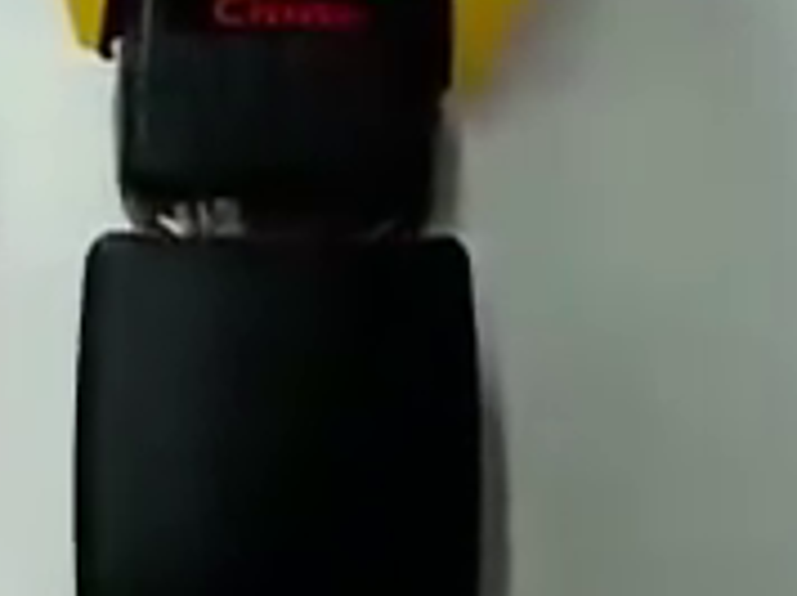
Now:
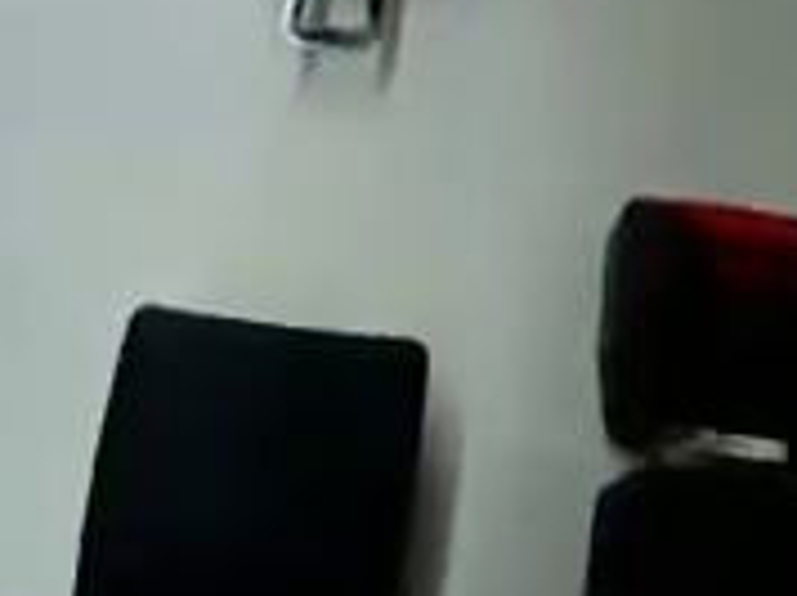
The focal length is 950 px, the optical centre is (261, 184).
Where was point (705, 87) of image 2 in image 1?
out of view
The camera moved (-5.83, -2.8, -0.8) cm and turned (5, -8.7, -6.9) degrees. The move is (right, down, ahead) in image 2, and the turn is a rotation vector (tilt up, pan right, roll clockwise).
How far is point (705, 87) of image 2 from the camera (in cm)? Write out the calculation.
Same point in image 1: out of view, so can't triangulate
Depth ≈ 21.2 cm
